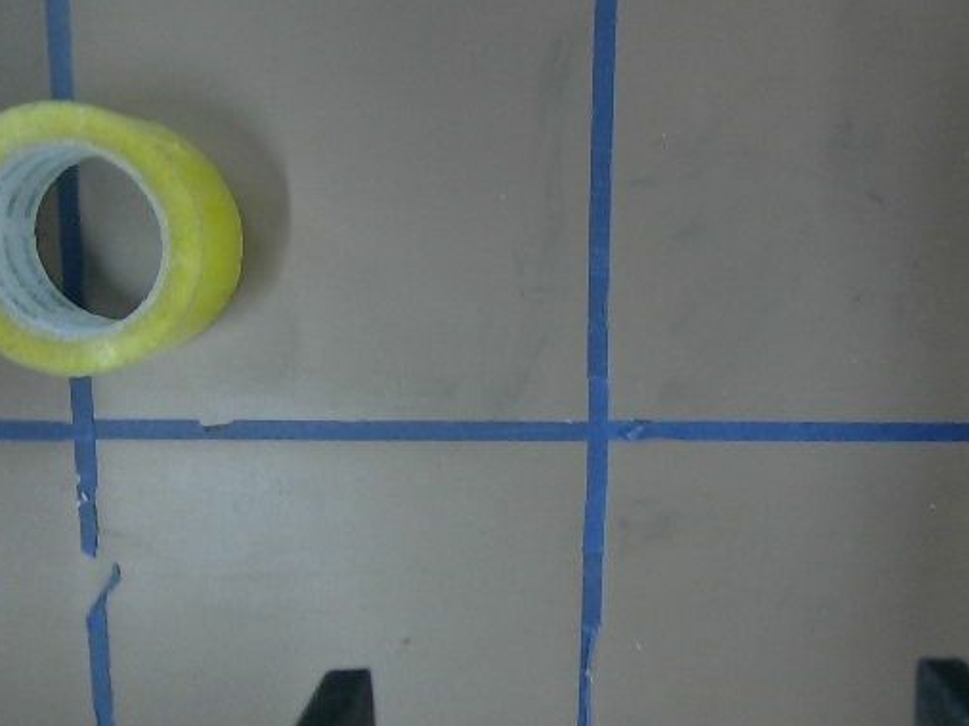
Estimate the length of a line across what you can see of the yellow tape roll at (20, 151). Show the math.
Physical span ≈ 10.8 cm
Opposite edges: (99, 109), (99, 371)
Span in the image = 371 − 109 = 262 px
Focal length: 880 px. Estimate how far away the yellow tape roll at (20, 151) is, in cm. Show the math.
Distance from the camera = focal length × physical span / span in the image = 880 × 10.8 / 262 = 36.3 cm
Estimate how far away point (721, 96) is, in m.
0.409
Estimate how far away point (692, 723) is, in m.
0.460
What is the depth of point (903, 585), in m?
0.452
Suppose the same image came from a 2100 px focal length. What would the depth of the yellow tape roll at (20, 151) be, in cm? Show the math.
Distance from the camera = focal length × physical span / span in the image = 2100 × 10.8 / 262 = 86.6 cm
